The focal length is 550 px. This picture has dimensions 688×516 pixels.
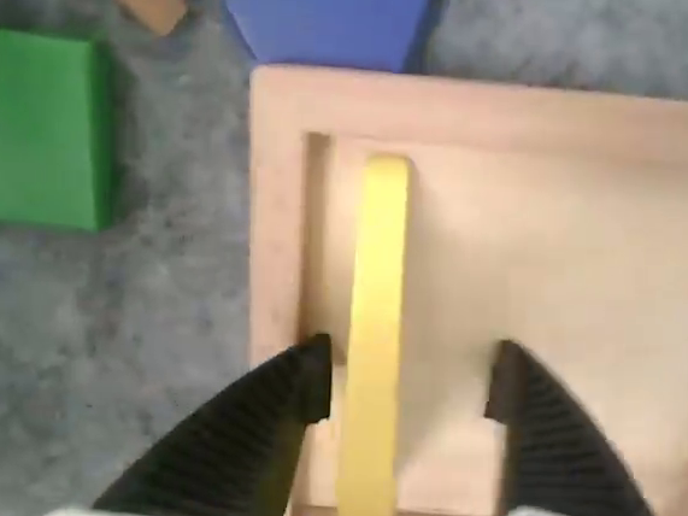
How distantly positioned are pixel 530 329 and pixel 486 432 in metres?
0.03

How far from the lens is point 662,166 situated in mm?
116

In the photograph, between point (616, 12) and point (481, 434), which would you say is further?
point (481, 434)

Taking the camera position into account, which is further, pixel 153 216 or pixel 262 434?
pixel 153 216

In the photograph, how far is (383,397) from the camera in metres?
0.11

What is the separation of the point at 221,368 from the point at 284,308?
0.03 metres

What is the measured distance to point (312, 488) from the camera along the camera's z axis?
159mm

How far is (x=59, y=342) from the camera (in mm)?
145

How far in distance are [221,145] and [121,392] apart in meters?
0.07

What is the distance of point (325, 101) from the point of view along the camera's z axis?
111 millimetres

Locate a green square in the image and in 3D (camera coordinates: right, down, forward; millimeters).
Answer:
(36, 129), at (-64, -27, 115)

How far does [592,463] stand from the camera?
8.8 centimetres

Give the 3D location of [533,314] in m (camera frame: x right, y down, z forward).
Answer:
(0.045, 0.013, 0.129)

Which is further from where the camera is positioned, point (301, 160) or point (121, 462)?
point (121, 462)

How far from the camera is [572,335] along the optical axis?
13.1 centimetres

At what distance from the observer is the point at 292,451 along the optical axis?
0.359 feet

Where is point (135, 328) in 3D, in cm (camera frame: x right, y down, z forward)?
(-5.4, 1.8, 14.2)

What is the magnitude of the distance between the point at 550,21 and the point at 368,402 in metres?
0.09

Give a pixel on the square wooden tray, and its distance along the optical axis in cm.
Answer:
(546, 254), 12.5 cm
